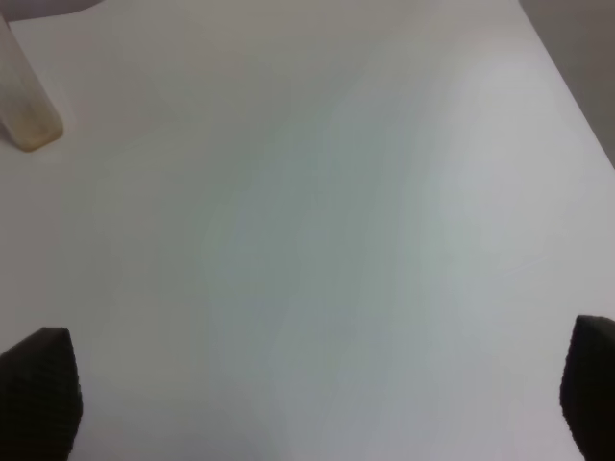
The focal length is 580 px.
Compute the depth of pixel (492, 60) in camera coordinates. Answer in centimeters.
60.7 centimeters.
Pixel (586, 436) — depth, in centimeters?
11.6 centimeters.
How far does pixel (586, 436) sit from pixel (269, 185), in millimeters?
391 millimeters.
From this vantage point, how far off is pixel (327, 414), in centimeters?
37.2 centimeters.
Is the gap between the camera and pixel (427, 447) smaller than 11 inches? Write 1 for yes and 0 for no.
0
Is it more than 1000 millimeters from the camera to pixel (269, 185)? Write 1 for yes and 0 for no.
0
